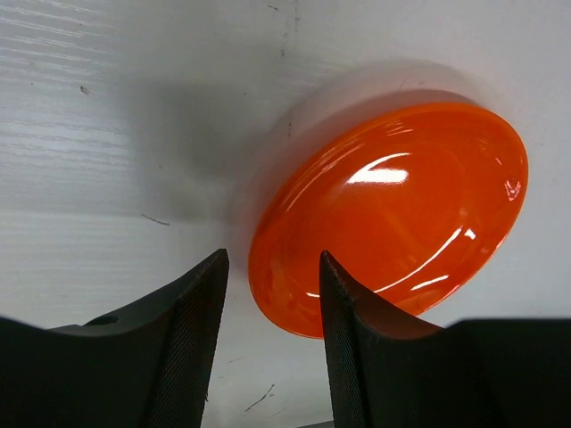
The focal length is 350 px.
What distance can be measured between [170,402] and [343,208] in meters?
0.117

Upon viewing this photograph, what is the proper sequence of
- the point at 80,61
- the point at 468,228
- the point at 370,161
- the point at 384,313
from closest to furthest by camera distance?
the point at 384,313 → the point at 80,61 → the point at 370,161 → the point at 468,228

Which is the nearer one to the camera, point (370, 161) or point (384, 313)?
point (384, 313)

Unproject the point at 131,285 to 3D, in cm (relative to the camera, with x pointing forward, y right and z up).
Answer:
(17.0, -7.5, -3.3)

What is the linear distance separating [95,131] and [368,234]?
0.133 m

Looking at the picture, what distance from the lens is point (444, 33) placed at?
0.136m

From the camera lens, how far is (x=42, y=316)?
0.166 metres

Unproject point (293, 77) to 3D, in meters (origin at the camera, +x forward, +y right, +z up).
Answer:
(0.130, 0.003, 0.052)

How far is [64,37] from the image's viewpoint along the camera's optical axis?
0.104m

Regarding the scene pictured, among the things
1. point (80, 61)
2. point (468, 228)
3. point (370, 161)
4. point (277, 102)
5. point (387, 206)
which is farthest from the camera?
point (468, 228)

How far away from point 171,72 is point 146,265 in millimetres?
90

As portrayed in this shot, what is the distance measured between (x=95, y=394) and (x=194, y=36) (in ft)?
0.345

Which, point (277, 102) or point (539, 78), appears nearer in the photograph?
point (277, 102)

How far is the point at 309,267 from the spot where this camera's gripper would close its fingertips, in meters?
0.043

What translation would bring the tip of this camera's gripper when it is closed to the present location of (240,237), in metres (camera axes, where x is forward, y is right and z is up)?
(0.021, -0.016, 0.007)

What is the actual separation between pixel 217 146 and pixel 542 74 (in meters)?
0.153

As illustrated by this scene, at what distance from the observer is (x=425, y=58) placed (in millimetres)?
140

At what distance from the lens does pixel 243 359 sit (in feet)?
0.776

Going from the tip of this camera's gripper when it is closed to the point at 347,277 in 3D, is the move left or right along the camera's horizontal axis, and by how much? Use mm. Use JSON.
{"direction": "right", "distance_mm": 26}

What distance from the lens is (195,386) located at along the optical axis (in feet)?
0.314

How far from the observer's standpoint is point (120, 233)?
150mm

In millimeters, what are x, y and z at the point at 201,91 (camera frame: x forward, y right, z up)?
(124, -30, 45)

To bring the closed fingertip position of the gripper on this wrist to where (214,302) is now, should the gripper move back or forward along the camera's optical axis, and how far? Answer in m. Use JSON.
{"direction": "back", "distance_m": 0.031}

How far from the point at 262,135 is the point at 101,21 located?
0.064 m

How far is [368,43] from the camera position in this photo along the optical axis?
5.13 inches

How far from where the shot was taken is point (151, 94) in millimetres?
120

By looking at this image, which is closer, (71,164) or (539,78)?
(71,164)
